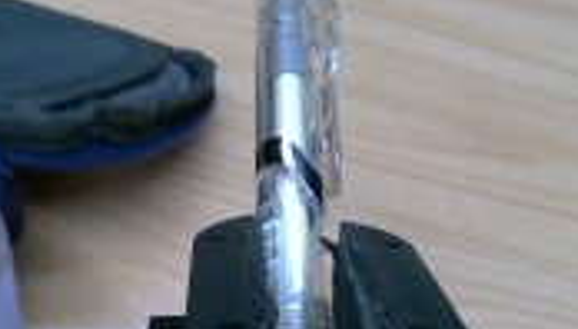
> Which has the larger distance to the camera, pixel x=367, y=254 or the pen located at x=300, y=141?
pen located at x=300, y=141
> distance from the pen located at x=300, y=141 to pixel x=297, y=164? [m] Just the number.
0.007
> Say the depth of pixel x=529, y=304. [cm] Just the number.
20.5
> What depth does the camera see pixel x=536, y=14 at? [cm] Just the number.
31.4
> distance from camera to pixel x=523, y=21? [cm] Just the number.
31.1
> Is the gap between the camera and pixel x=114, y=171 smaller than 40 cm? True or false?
True
